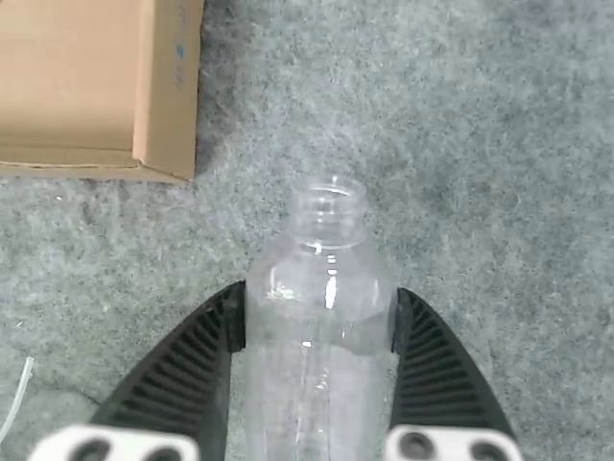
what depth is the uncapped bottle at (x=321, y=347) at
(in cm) Roughly 12.9 cm.
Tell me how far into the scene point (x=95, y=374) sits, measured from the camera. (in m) 0.201 m from the camera.
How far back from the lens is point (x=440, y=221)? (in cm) 19.8 cm, roughly.
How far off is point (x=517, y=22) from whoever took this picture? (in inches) The camera is 7.7 in from point (x=517, y=22).
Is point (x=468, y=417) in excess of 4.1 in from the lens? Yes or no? no
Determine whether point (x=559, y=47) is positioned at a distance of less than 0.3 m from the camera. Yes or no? yes
